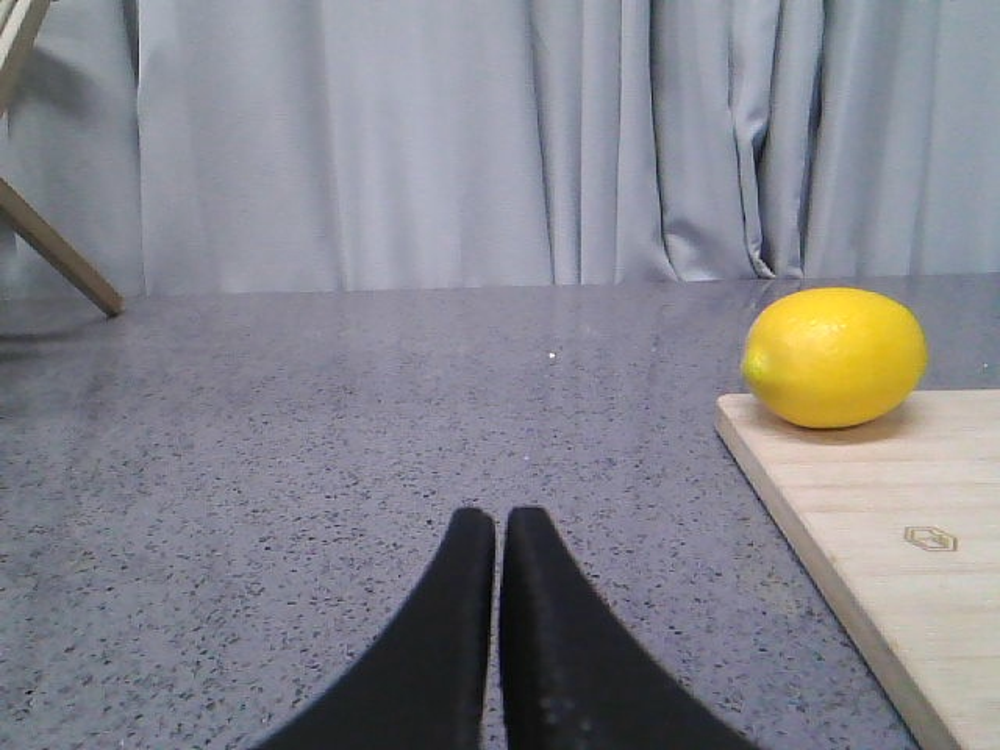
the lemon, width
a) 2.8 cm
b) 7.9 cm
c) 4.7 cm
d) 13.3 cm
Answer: b
